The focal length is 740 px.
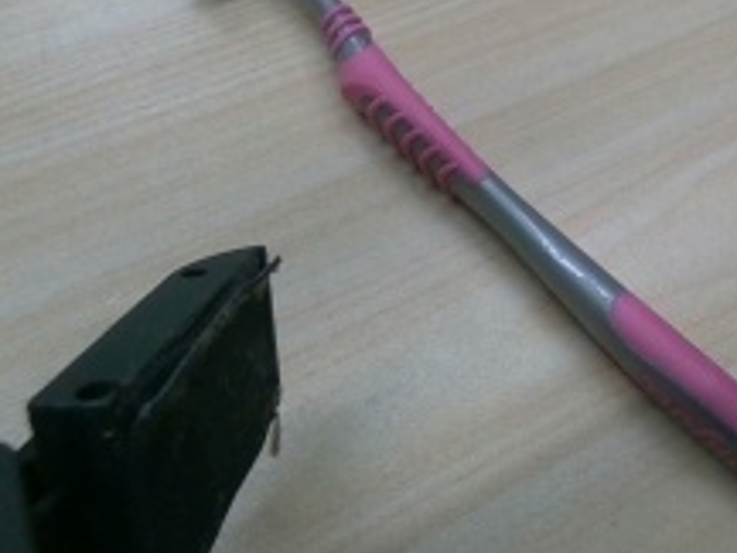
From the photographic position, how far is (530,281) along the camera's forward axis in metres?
0.13

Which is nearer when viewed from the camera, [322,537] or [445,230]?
[322,537]

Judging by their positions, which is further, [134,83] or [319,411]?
[134,83]

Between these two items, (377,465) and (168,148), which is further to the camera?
(168,148)

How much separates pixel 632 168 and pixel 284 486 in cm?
8.6

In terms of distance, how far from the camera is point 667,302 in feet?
0.42

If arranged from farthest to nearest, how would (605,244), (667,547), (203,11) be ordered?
(203,11) > (605,244) > (667,547)

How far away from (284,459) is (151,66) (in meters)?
0.08

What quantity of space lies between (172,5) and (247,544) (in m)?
0.11

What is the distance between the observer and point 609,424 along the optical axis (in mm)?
119

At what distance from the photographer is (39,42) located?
155 mm

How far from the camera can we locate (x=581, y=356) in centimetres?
12.4

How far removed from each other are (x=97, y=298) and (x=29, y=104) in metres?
0.04

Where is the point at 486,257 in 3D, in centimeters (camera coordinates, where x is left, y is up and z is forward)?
(-2.2, 0.3, 13.3)

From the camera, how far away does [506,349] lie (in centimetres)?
12.6

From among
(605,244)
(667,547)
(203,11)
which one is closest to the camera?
(667,547)

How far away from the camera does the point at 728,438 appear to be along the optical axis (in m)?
0.11

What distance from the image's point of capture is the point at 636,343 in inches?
4.55

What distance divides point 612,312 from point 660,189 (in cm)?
3.5

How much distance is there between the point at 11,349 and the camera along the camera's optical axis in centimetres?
12.7

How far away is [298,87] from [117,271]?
0.05 metres

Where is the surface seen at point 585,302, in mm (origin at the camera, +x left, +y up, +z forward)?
(-36, -4, 120)

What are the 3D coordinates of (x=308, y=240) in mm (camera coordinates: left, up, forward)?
(10, 6, 134)
